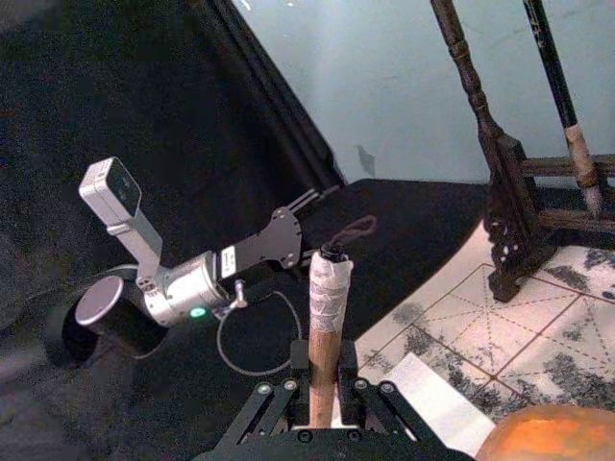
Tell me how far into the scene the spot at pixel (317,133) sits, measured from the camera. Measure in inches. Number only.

35.8

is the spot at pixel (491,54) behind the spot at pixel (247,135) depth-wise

No

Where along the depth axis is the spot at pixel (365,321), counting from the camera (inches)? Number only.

16.3

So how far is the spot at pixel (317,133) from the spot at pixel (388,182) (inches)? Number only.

9.9

